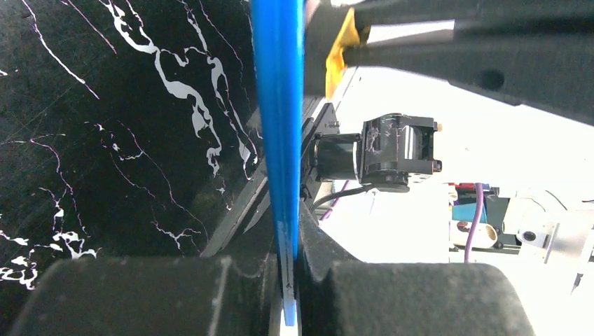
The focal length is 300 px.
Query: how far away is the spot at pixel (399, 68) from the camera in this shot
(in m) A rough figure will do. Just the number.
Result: 0.12
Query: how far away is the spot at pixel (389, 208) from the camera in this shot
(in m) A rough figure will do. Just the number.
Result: 0.84
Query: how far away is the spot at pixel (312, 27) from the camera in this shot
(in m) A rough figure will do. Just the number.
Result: 0.11
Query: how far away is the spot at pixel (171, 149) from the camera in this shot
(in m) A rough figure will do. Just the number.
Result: 0.21
